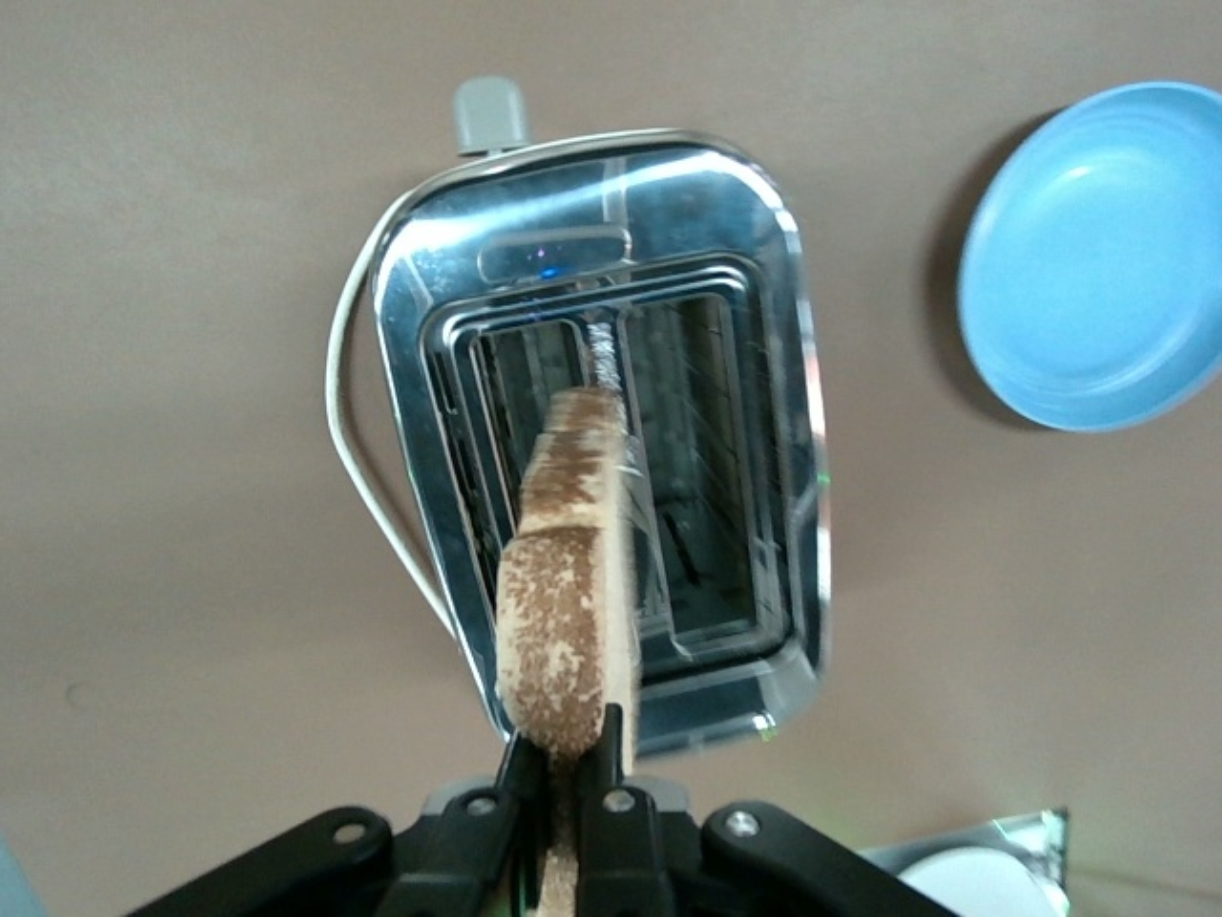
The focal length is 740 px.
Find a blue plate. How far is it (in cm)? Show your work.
Pixel: (1108, 258)
Endpoints: (1089, 98), (1089, 430)
Apparent size = 430 - 98 = 332 px
Physical size ≈ 19.5 cm
Depth = focal length × physical size / apparent size = 740 × 19.5 / 332 = 43.5 cm
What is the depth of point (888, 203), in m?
0.428
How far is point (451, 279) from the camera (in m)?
0.242
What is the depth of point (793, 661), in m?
0.308
